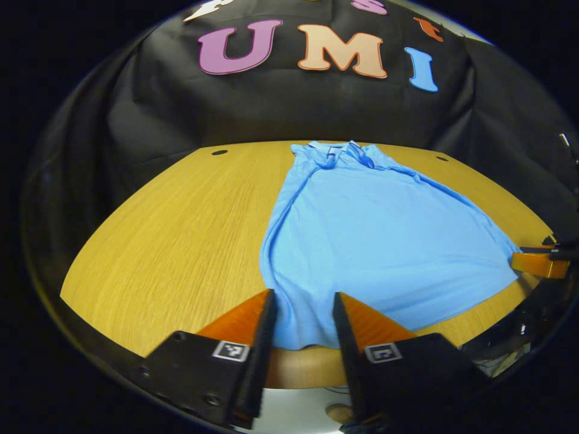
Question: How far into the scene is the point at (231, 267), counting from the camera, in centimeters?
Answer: 18.4 centimeters

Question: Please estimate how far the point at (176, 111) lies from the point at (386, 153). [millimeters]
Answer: 784 millimeters

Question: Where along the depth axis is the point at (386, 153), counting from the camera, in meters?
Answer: 0.533 meters

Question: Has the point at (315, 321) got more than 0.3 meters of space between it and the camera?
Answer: no

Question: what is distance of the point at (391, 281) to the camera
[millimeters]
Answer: 155 millimeters

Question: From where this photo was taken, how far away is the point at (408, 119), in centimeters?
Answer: 56.7 centimeters

